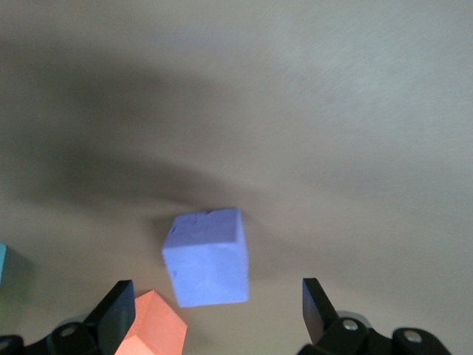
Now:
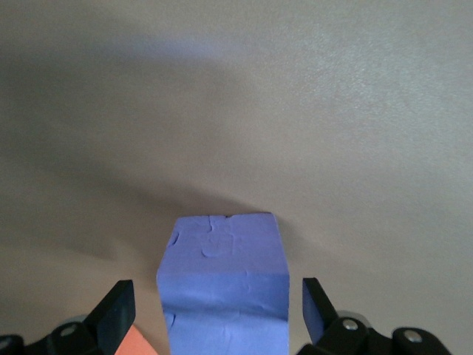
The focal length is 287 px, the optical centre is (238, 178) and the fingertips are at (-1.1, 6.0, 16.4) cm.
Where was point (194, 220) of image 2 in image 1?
[186, 216]
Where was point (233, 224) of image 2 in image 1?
[211, 217]
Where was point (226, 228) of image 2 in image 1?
[206, 220]
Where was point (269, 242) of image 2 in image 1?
[231, 225]
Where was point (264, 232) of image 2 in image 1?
[230, 220]
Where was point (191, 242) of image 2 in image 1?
[183, 230]
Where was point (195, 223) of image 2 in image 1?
[187, 218]
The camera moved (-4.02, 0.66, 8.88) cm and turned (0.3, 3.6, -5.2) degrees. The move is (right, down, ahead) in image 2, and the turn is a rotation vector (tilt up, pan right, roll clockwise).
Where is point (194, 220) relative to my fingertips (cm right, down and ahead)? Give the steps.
In image 1: (186, 216)
Lens distortion: small
Without the rotation = (186, 216) rotated by (-0.3, -3.6, 5.2) degrees = (164, 212)
Shift in x = 164 - 194 = -30 px
Pixels from centre = 164 - 238 = -74 px
Depth = (focal length * move right - pixels from centre * move ahead) / shift = (287 * (-4.02) - (-74) * 8.88) / (-30) = (-1153.74 - (-657.12)) / (-30) = -496.62 / (-30) = 16.6 cm
Right of the camera = (x - centre x) * depth / focal length = (194 - 238) * 16.6 / 287 = -2.5 cm
Down from the camera = (y - centre y) * depth / focal length = (220 - 178) * 16.6 / 287 = 2.4 cm
From the fingertips = (right, down, depth) - fingertips = (-2.5, 2.4, 16.6) - (-1.1, 6.0, 16.4) = (-1.4, -3.6, 0.2) cm
Would the fingertips close on that exact spot? no
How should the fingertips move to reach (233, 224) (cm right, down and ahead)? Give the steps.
In image 1: (211, 217)
Lens distortion: small
Without the rotation = (211, 217) rotated by (-0.3, -3.6, 5.2) degrees = (189, 215)
Shift in x = 189 - 233 = -44 px
Pixels from centre = 189 - 238 = -49 px
Depth = (focal length * move right - pixels from centre * move ahead) / shift = (287 * (-4.02) - (-49) * 8.88) / (-44) = (-1153.74 - (-435.12)) / (-44) = -718.62 / (-44) = 16.3 cm
Right of the camera = (x - centre x) * depth / focal length = (233 - 238) * 16.3 / 287 = -0.3 cm
Down from the camera = (y - centre y) * depth / focal length = (224 - 178) * 16.3 / 287 = 2.6 cm
From the fingertips = (right, down, depth) - fingertips = (-0.3, 2.6, 16.3) - (-1.1, 6.0, 16.4) = (0.8, -3.4, -0.1) cm
Would the fingertips close on that exact spot? no
